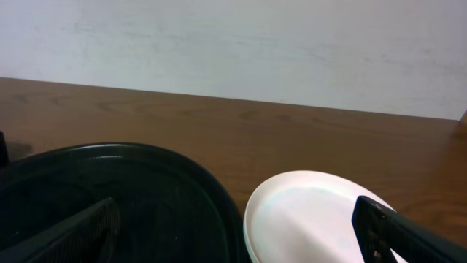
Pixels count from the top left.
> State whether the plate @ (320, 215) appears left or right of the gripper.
right
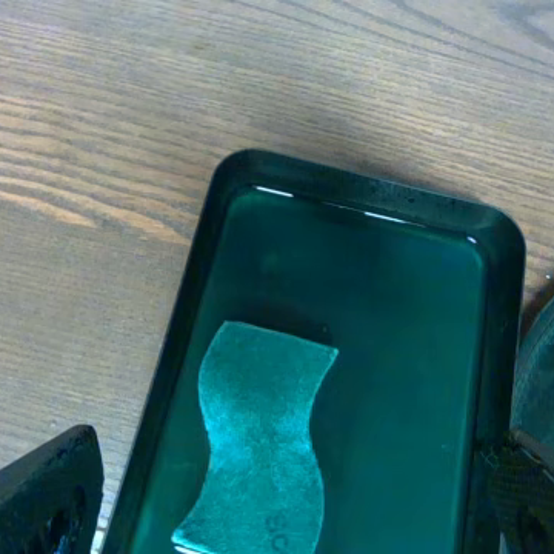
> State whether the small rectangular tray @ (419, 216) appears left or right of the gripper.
right
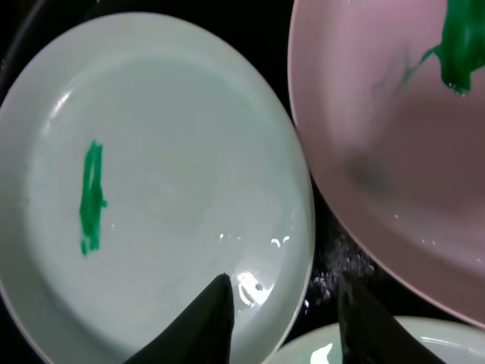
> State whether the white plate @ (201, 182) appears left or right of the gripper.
left
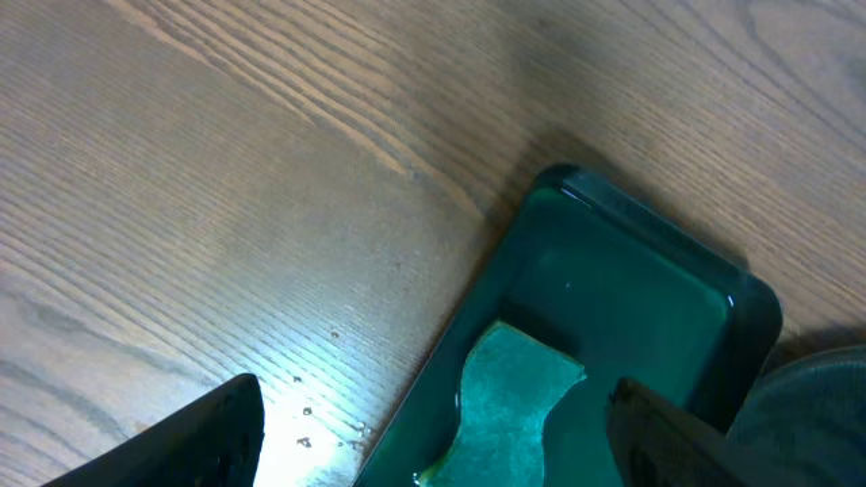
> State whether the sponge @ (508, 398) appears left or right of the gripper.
right
